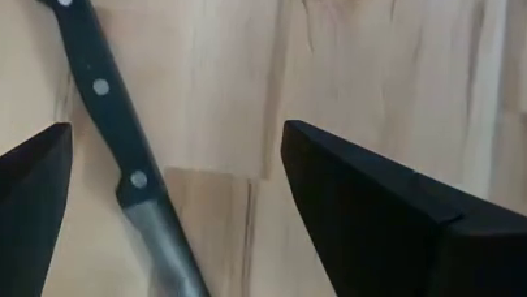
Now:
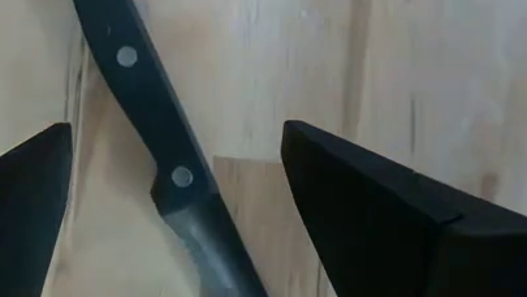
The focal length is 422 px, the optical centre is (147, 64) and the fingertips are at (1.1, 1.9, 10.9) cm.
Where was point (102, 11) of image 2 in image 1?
[84, 52]
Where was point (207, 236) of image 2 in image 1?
[158, 225]
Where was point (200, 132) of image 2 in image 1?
[155, 147]
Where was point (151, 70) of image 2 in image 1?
[119, 98]
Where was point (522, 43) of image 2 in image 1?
[397, 91]
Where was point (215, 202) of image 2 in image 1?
[164, 200]
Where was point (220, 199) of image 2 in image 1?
[168, 198]
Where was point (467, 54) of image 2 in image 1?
[359, 97]
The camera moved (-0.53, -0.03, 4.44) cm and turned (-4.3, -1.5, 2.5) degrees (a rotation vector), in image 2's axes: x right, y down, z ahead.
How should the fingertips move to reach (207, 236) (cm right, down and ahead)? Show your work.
Match in image 1: (158, 225)
Lens distortion: small
With the camera's turn undone = (158, 225) rotated by (4.3, 1.5, -2.5) degrees = (175, 189)
Disparity in y = 189 − 236 = -47 px
Pixels from centre = 189 − 64 = 125 px
Depth = (focal length × move down − pixels from centre × move ahead) / disparity = (422 × (-0.03) − 125 × 4.44) / (-47) = (-12.66 − 555) / (-47) = -567.66 / (-47) = 12.1 cm
Right of the camera = (x − centre x) × depth / focal length = (207 − 147) × 12.1 / 422 = 1.7 cm
Down from the camera = (y − centre y) × depth / focal length = (236 − 64) × 12.1 / 422 = 4.9 cm
From the fingertips = (right, down, depth) − fingertips = (1.7, 4.9, 12.1) − (1.1, 1.9, 10.9) = (0.6, 3.0, 1.2) cm
Between the fingers? no
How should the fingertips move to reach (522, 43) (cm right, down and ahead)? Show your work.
Match in image 1: (397, 91)
Lens distortion: small
With the camera's turn undone = (397, 91) rotated by (4.3, 1.5, -2.5) degrees = (412, 48)
Disparity in x = 412 − 522 = -110 px
Pixels from centre = 412 − 147 = 265 px
Depth = (focal length × move right − pixels from centre × move ahead) / disparity = (422 × (-0.53) − 265 × 4.44) / (-110) = (-223.66 − 1176.6) / (-110) = -1400.26 / (-110) = 12.7 cm
Right of the camera = (x − centre x) × depth / focal length = (522 − 147) × 12.7 / 422 = 11.3 cm
Down from the camera = (y − centre y) × depth / focal length = (43 − 64) × 12.7 / 422 = -0.6 cm
From the fingertips = (right, down, depth) − fingertips = (11.3, -0.6, 12.7) − (1.1, 1.9, 10.9) = (10.2, -2.5, 1.8) cm
Between the fingers? no
